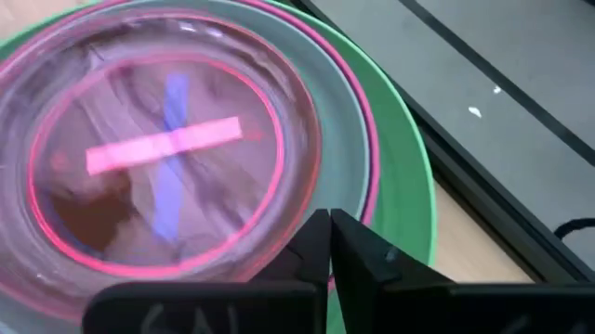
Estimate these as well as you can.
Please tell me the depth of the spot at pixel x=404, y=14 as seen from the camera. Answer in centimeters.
144
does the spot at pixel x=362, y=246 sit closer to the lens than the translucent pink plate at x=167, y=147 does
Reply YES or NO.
YES
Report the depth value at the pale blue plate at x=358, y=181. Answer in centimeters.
15
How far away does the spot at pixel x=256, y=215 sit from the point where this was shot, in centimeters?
14
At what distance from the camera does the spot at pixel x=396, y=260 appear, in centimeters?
7
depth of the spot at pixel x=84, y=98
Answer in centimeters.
16
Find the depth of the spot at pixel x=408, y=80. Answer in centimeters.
128
